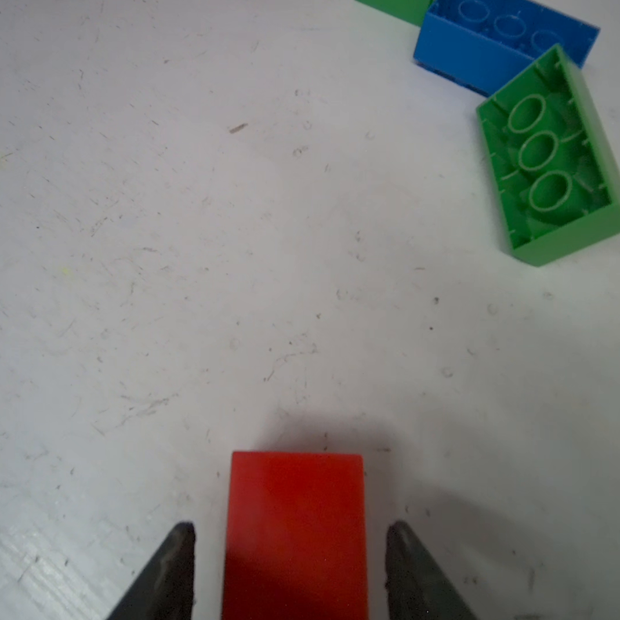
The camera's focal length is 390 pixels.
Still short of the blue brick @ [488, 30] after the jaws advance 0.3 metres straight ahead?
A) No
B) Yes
A
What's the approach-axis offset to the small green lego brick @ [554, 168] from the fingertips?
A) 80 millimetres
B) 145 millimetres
A
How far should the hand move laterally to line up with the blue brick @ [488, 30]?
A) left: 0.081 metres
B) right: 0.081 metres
B
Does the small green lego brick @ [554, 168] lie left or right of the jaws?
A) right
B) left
A
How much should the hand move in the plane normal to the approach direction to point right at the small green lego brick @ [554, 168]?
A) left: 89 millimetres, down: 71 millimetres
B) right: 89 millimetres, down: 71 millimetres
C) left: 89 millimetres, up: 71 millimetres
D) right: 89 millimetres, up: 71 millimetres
D
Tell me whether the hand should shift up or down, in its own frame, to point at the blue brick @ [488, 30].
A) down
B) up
B
